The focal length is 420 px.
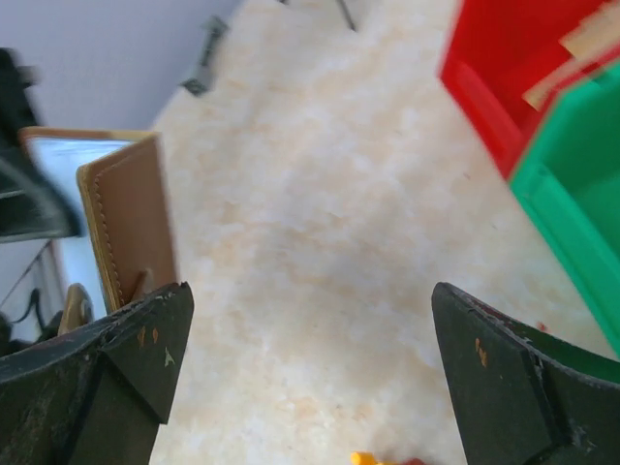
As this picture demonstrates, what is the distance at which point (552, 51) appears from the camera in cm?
30.4

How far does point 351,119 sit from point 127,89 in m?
0.459

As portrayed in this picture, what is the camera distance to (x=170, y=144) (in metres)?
0.624

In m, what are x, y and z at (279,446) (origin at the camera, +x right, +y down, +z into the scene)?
(-0.022, 0.156, 0.304)

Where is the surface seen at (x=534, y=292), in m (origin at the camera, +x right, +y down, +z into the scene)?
(0.134, 0.036, 0.246)

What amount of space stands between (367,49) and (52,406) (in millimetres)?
443

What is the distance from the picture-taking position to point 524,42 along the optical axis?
0.303m

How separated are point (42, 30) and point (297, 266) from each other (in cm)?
53.8

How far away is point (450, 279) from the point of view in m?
0.281

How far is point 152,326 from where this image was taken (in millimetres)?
114

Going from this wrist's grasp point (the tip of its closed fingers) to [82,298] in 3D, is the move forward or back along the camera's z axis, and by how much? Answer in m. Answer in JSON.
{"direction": "forward", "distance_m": 0.060}

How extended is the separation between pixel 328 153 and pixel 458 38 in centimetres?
15.6

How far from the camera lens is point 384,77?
40.7 cm

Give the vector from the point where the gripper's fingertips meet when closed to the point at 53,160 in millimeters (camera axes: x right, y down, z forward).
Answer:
(-119, -55, 48)

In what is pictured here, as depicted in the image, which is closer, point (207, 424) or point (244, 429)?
point (244, 429)

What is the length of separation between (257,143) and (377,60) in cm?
16.1

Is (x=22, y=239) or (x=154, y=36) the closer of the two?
(x=22, y=239)

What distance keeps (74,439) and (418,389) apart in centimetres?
22.5

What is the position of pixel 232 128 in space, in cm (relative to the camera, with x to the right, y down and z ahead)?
(-9.9, -13.3, 53.8)

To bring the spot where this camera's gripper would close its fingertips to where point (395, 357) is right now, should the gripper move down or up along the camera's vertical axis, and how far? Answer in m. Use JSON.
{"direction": "down", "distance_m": 0.063}

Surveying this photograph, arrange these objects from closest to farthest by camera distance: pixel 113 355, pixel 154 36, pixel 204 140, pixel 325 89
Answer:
pixel 113 355, pixel 325 89, pixel 204 140, pixel 154 36

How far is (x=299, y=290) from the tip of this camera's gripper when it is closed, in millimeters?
209

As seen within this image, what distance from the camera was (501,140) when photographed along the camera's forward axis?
0.865 feet

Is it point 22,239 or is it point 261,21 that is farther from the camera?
point 261,21

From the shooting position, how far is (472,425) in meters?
0.110

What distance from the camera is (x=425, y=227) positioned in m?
0.309

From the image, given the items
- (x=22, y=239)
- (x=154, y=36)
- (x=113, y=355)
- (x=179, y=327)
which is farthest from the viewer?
(x=154, y=36)
